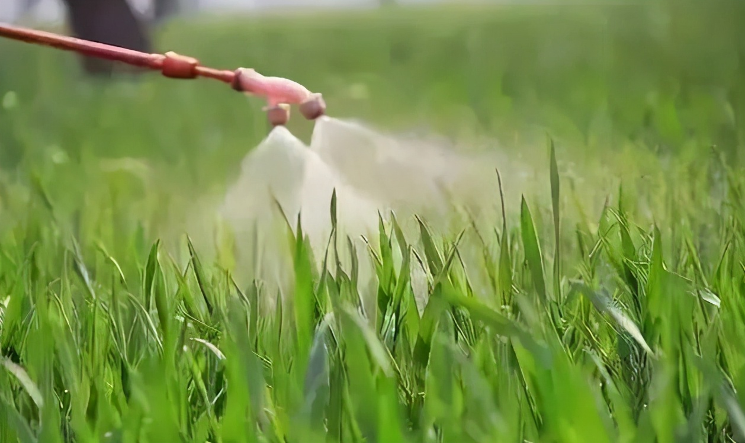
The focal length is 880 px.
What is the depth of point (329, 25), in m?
0.850
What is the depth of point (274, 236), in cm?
79.0
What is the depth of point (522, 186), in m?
0.807
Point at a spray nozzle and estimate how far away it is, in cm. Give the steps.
Position in the image: (279, 95)
Opposite edges: (233, 77), (324, 113)
Span in the image = √((324 − 233)² + (113 − 77)²) = 98 px
Real span ≈ 9.0 cm
Depth = focal length × real span / span in the image = 880 × 9.0 / 98 = 80.8 cm
